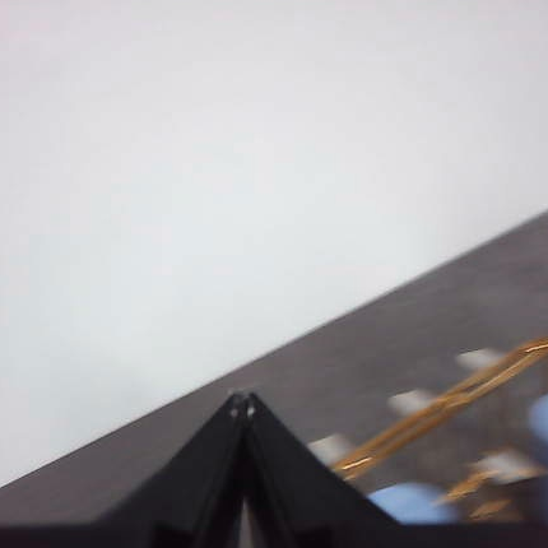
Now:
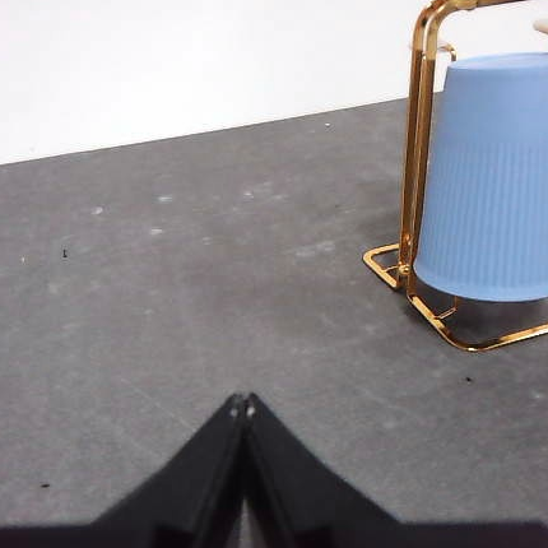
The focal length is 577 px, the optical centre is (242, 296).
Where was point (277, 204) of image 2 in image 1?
hidden
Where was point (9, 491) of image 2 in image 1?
out of view
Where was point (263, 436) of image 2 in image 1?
on the gripper
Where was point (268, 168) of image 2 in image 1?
hidden
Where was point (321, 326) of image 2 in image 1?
out of view
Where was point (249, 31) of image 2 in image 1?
[164, 329]
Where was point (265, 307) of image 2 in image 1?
out of view
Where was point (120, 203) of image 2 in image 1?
hidden
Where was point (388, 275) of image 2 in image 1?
out of view
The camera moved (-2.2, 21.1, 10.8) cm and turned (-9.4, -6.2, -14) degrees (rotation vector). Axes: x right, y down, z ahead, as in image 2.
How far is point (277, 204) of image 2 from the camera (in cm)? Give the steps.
In image 1: hidden, so can't triangulate
Depth by eye ≈ 51.9 cm
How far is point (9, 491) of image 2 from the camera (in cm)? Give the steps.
In image 1: out of view, so can't triangulate
Depth by eye ≈ 27.2 cm
